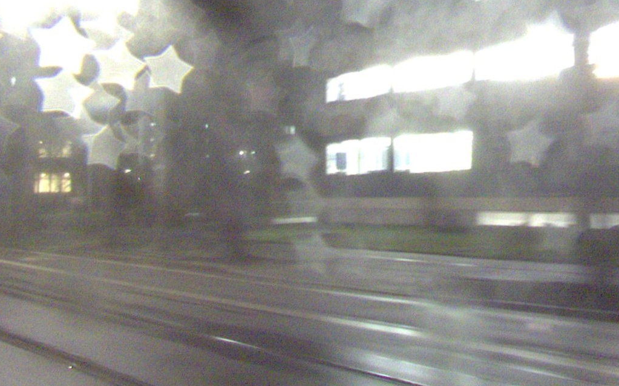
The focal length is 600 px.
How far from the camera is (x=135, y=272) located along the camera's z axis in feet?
39.8

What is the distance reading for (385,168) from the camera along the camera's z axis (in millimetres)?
26445

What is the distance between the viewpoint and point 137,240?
1893 cm

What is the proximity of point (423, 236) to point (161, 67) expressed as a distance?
8.88 meters

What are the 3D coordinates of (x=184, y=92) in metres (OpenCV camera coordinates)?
(-15.15, -12.02, 74.90)

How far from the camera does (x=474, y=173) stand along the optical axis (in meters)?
23.3

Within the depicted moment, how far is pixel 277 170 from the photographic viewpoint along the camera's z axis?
34.3m

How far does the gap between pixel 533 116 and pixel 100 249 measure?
1510 centimetres

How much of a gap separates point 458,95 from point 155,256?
552 inches

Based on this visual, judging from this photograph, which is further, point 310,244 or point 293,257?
point 310,244

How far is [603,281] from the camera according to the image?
8.13 m

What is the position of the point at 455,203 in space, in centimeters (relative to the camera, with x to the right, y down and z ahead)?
(586, 40, 2378)

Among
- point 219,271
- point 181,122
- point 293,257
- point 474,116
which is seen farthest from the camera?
point 181,122

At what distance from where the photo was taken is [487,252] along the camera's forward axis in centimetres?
1400

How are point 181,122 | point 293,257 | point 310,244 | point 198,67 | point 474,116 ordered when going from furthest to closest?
point 181,122
point 474,116
point 310,244
point 198,67
point 293,257

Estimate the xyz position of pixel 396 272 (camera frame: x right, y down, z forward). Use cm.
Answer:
(167, 148, 1153)

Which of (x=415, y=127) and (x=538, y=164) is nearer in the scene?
(x=538, y=164)

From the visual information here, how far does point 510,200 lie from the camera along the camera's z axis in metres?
22.1

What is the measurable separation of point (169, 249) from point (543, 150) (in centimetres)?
1771

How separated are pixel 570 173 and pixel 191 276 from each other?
14.8m

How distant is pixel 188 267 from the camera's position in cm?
1321

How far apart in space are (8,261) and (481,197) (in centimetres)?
1613

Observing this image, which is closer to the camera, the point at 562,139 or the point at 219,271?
the point at 219,271
